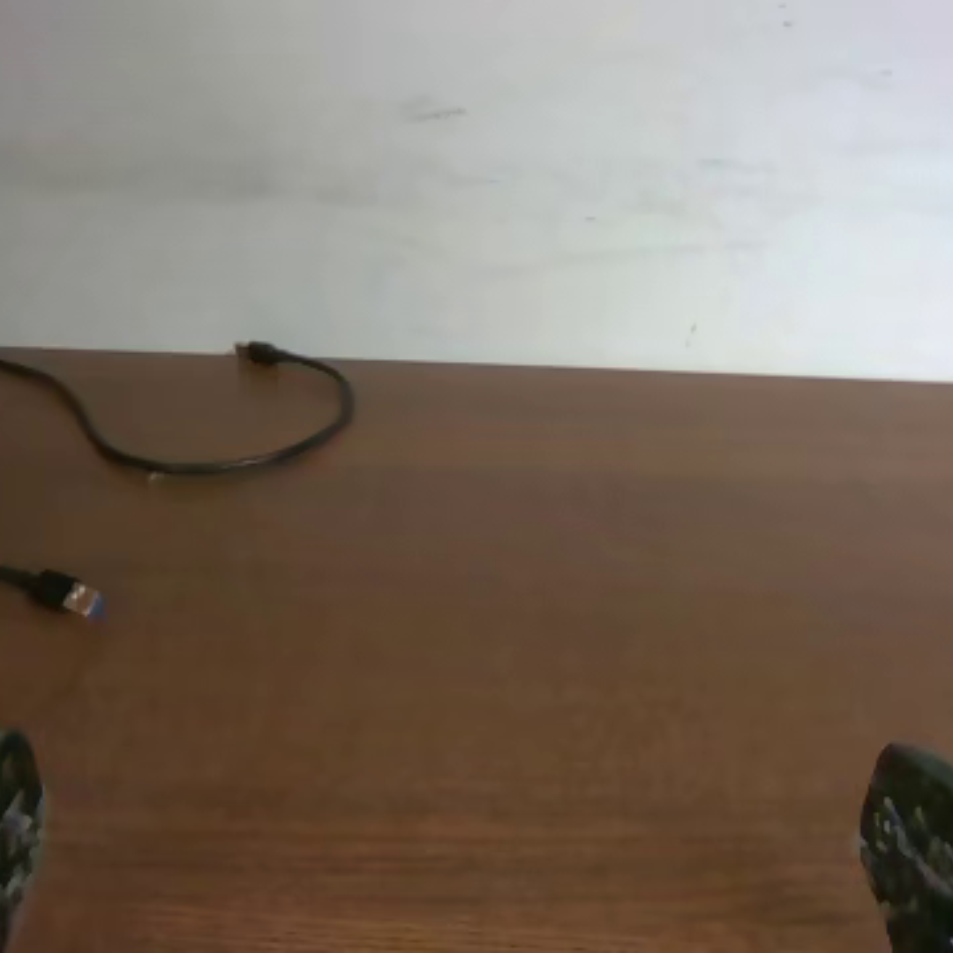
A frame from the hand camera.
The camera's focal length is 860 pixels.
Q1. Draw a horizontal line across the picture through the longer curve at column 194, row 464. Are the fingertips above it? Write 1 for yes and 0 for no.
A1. 0

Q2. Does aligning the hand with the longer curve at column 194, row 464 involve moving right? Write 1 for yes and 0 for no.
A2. 0

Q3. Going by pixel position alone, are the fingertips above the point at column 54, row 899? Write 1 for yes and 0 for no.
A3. 1

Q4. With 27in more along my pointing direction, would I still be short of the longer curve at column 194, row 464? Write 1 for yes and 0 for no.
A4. 0

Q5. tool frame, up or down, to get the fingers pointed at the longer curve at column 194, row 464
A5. down

